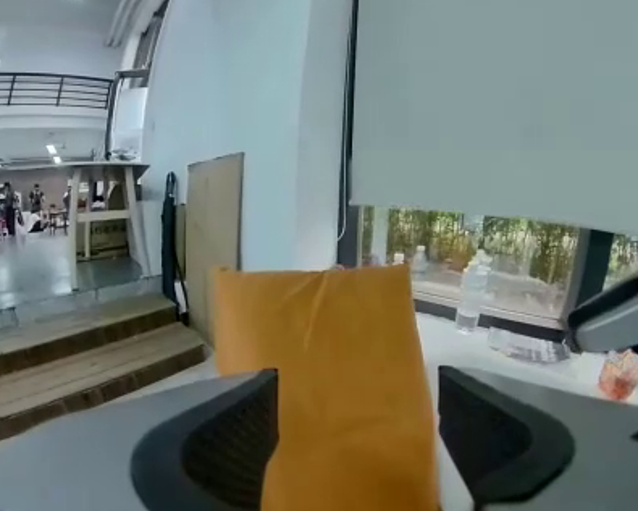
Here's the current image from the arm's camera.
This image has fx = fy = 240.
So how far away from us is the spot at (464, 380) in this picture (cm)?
6.9 centimetres
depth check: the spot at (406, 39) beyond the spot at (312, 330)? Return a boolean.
true
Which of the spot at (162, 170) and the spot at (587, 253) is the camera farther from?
the spot at (162, 170)
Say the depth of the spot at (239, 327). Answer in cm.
35.3 centimetres
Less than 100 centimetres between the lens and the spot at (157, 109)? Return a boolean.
false
